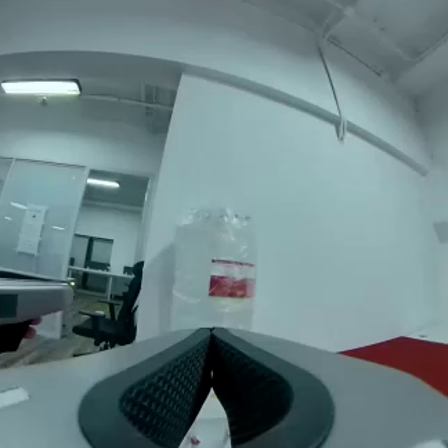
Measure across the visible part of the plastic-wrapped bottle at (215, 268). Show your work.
True size ~ 21.4 cm
Opposite edges: (176, 268), (255, 268)
Size in the image = 255 - 176 = 79 px
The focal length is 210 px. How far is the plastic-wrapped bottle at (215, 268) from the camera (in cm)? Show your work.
Depth = focal length * true size / size in the image = 210 * 21.4 / 79 = 56.9 cm
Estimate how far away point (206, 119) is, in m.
0.89
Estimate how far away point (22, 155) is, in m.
2.17
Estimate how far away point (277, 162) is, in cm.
93.5
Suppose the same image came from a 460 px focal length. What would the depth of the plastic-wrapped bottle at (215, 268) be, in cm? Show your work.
Depth = focal length * true size / size in the image = 460 * 21.4 / 79 = 124.6 cm
